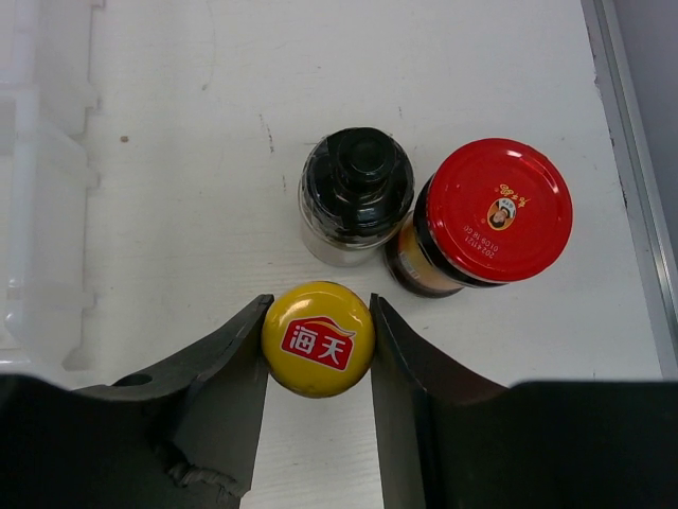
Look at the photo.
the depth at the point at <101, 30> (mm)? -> 329 mm.
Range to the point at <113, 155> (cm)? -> 31.4 cm.
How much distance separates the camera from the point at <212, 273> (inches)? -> 12.0 in.
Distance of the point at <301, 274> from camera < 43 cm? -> Yes.
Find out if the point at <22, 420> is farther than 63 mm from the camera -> No.
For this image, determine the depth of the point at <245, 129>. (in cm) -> 32.3 cm.
